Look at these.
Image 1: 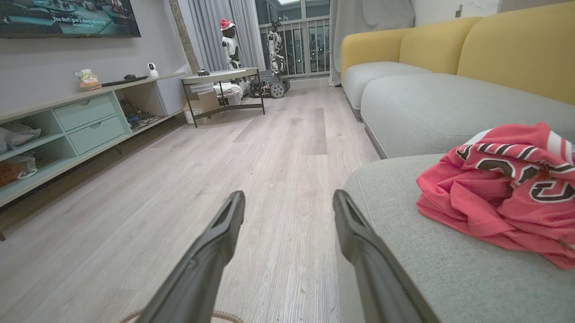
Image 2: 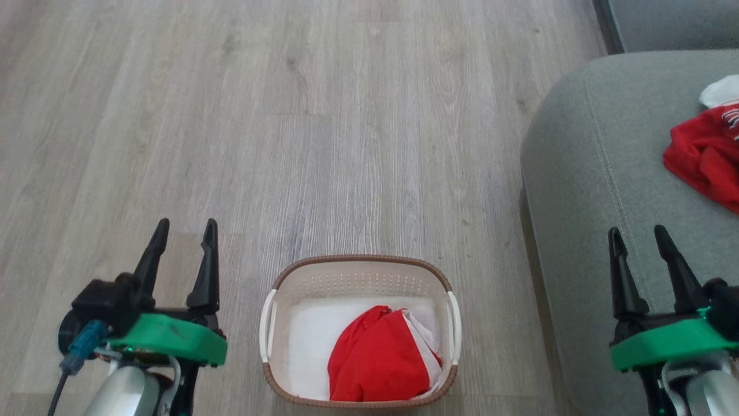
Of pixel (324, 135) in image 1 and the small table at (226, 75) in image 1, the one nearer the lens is pixel (324, 135) in image 1.
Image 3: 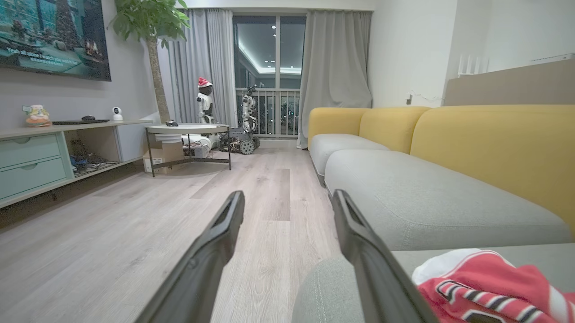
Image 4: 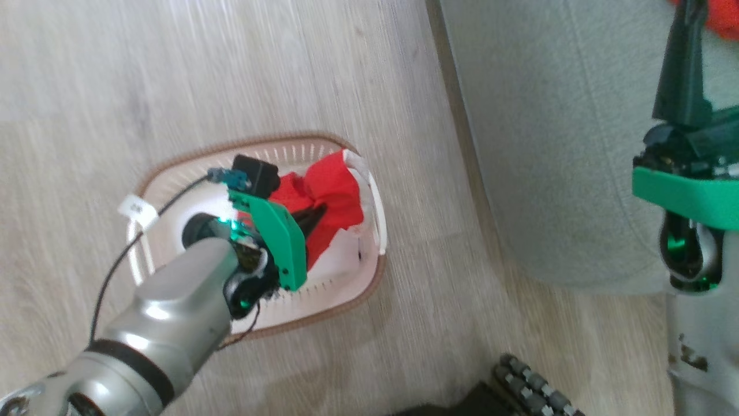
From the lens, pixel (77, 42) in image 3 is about one hundred seventy-five centimetres away.
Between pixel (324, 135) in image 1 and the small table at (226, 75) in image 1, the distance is one hundred six centimetres.
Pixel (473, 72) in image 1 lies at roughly one hundred thirty-one centimetres from the camera.
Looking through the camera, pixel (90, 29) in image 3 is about one hundred eighty-seven centimetres away.
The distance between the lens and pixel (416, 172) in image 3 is ninety-nine centimetres.
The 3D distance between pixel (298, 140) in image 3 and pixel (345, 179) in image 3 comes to two hundred sixty-five centimetres.
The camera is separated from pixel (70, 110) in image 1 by one hundred thirty centimetres.
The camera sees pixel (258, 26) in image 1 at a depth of three hundred forty-eight centimetres.
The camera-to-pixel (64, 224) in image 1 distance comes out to one hundred five centimetres.
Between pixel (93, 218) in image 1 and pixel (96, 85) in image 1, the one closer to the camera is pixel (93, 218) in image 1.
